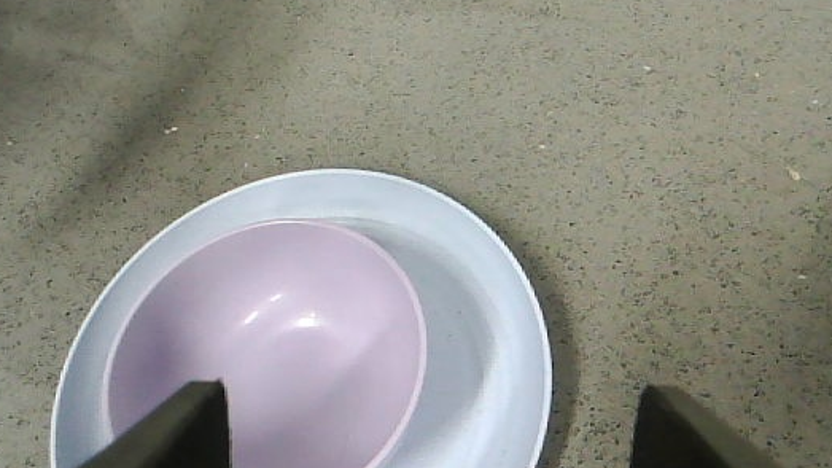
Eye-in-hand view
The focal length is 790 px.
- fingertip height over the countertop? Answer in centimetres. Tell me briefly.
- The fingertips are 23 centimeters off the countertop.
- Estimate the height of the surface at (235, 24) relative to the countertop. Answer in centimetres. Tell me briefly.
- The surface at (235, 24) is 0 centimeters above the countertop.
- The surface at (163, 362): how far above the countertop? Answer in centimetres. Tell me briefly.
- The surface at (163, 362) is 4 centimeters above the countertop.
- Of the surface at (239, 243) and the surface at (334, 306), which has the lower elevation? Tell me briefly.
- The one that's lower is the surface at (334, 306).
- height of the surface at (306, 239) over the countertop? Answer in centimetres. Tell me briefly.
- The surface at (306, 239) is 6 centimeters above the countertop.
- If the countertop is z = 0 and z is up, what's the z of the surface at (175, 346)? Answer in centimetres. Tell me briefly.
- Measured up from the countertop, the surface at (175, 346) is at 4 centimeters.
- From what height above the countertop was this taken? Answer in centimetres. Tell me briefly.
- The camera is 35 centimeters above the countertop.
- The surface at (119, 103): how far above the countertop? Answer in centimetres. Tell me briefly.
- Relative to the countertop, the height of the surface at (119, 103) is 0 centimeters.
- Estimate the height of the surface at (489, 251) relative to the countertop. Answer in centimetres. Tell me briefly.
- The surface at (489, 251) is 3 centimeters above the countertop.
